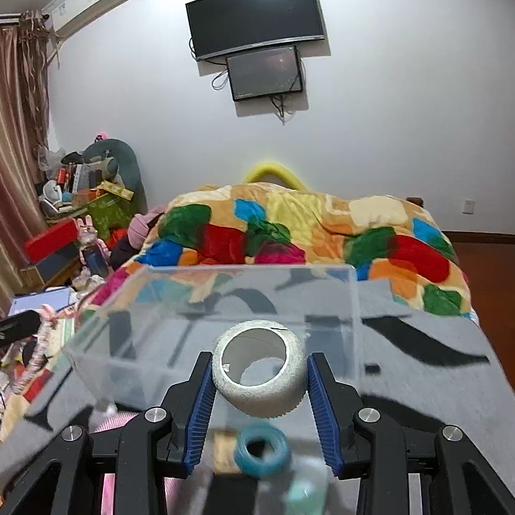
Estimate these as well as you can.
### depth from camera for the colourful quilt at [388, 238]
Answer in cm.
Estimated at 65.2 cm.

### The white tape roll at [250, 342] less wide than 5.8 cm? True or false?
true

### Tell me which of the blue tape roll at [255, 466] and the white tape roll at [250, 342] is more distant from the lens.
The blue tape roll is the farther one.

